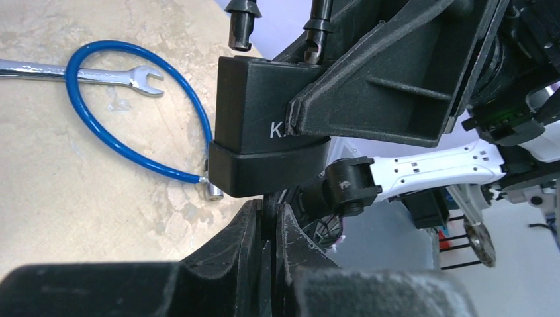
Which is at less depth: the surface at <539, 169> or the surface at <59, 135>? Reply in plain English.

The surface at <59, 135> is nearer the lens.

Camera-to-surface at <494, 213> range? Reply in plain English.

About 2.581 m from the camera.

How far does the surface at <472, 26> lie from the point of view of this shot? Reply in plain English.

Looks like 0.122 m.

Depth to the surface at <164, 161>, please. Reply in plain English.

Estimated at 0.387 m.

